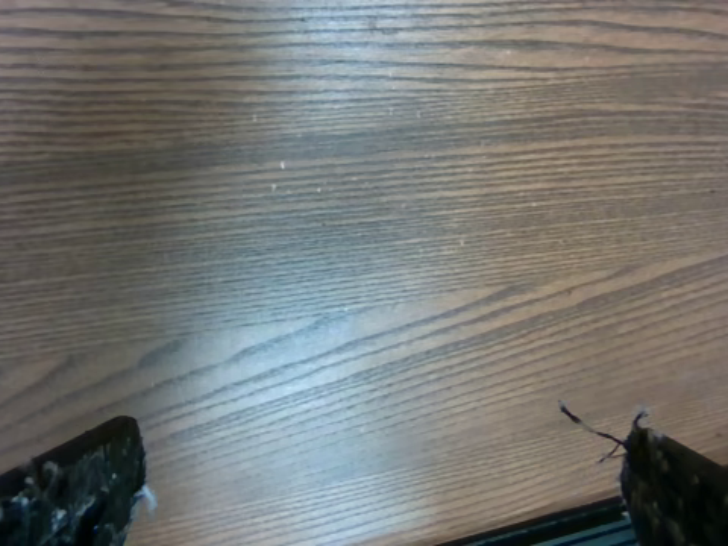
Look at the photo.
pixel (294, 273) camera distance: 24.2cm.
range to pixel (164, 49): 19.2cm.
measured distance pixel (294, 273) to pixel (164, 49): 10.8cm.
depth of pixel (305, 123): 21.3cm.
